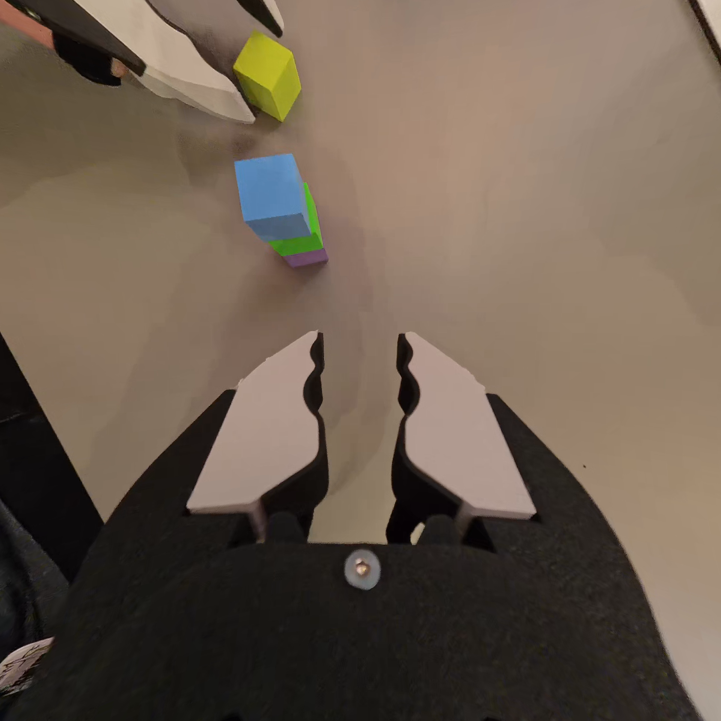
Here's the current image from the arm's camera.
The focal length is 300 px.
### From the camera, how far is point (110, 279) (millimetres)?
Estimated at 204 millimetres.

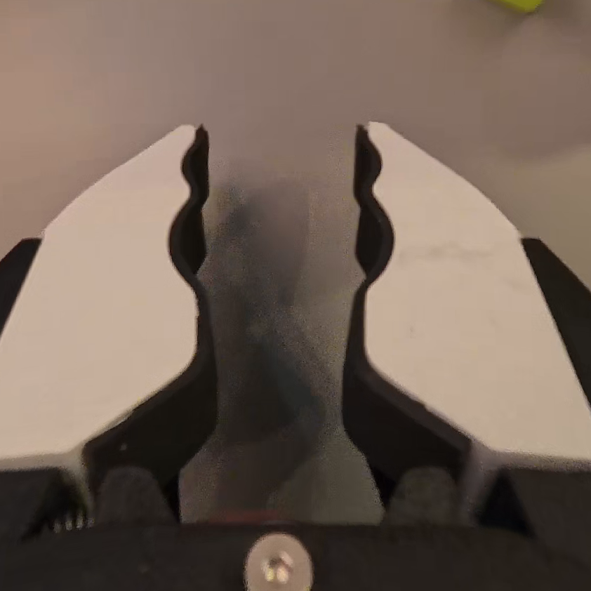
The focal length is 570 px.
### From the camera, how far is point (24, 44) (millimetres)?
Estimated at 154 millimetres.

